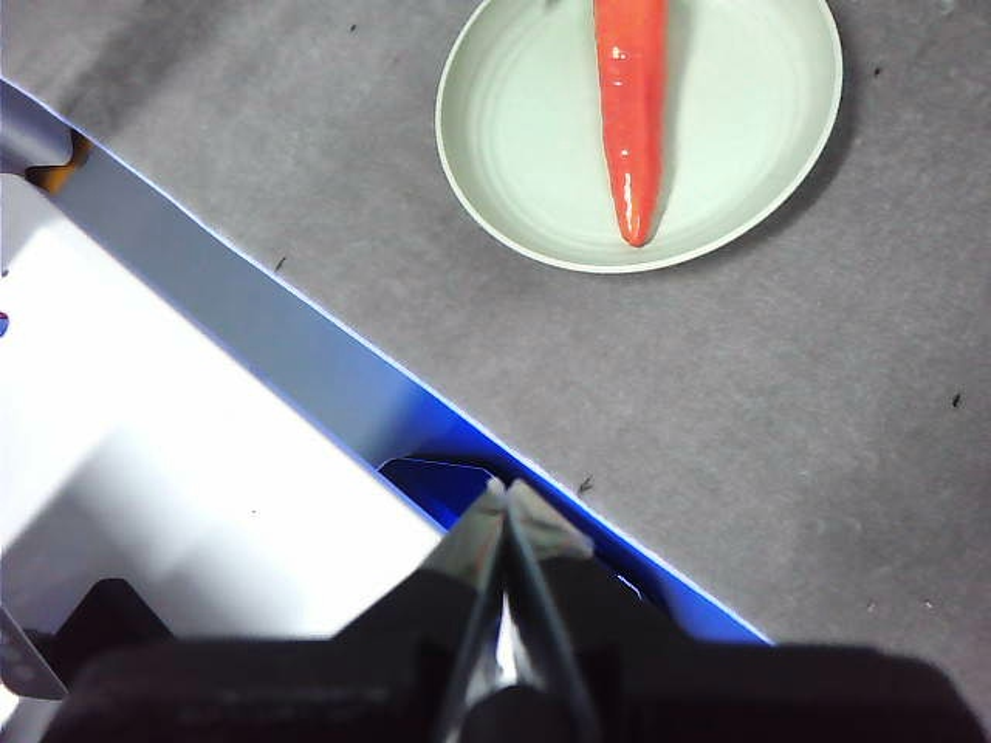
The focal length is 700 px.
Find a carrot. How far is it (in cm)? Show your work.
Pixel: (630, 27)
Edge pixels: (603, 123), (661, 123)
Apparent size = 661 - 603 = 58 px
True size ~ 2.9 cm
Depth = focal length * true size / apparent size = 700 * 2.9 / 58 = 35.0 cm
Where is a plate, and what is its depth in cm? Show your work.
Pixel: (754, 65)
Edge pixels: (437, 136), (827, 136)
Apparent size = 827 - 437 = 390 px
True size ~ 19.1 cm
Depth = focal length * true size / apparent size = 700 * 19.1 / 390 = 34.3 cm
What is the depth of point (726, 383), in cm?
32.5
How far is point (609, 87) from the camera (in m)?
0.345
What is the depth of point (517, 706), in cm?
7.1
